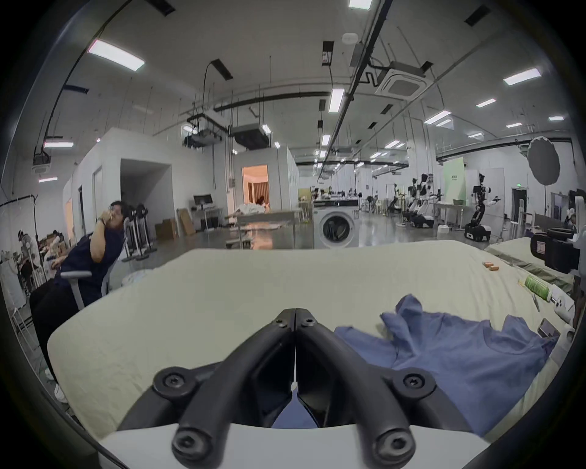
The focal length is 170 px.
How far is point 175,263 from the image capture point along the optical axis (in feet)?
2.762

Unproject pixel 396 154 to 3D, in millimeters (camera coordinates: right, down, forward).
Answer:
(5299, -4099, 7237)

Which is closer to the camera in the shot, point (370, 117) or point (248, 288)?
point (248, 288)

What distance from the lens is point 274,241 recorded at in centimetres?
383.6

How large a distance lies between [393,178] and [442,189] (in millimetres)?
2703

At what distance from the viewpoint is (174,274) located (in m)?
0.703

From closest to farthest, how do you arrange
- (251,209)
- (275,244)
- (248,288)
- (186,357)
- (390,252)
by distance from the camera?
(186,357)
(248,288)
(390,252)
(251,209)
(275,244)

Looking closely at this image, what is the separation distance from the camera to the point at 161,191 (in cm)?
447.8

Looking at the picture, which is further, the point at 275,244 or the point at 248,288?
the point at 275,244

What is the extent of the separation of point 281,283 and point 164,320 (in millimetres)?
433

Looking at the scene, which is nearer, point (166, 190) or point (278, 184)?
point (166, 190)

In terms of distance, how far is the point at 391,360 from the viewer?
250 mm

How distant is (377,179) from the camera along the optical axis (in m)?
7.512

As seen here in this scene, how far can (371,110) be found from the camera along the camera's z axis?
6.287 meters

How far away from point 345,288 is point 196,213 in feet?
20.674

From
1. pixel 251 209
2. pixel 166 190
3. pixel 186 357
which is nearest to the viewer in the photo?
pixel 186 357

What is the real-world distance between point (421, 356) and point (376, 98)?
27.931ft

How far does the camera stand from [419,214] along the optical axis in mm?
4131

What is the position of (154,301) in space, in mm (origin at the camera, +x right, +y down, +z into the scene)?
(-504, 241, 465)

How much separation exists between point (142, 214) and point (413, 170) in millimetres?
9078

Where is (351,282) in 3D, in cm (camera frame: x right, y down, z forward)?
(21.7, 17.7, 60.7)

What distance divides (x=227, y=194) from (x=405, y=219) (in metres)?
6.806

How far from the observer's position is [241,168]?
22.531 ft
